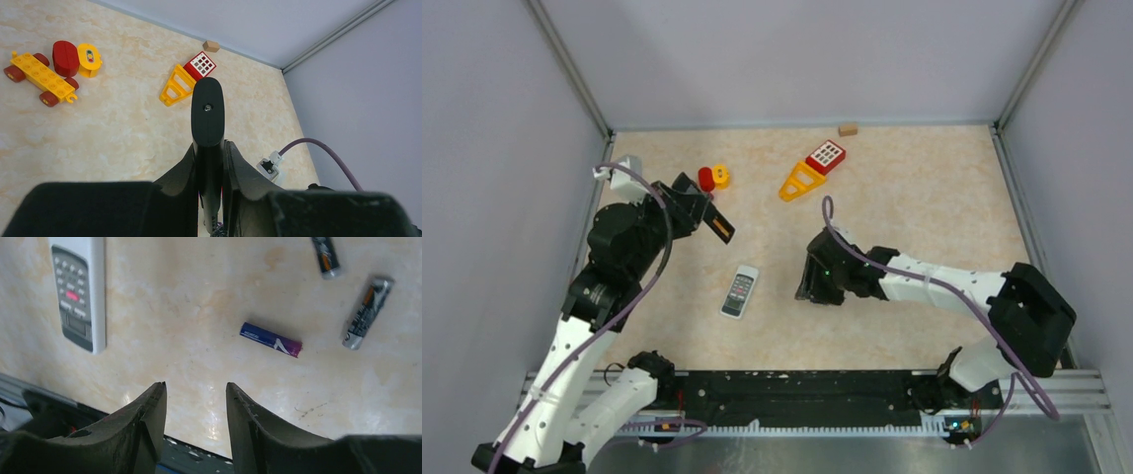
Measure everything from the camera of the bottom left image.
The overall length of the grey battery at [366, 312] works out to 1.7 in.
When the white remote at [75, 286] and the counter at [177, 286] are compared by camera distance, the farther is the white remote.
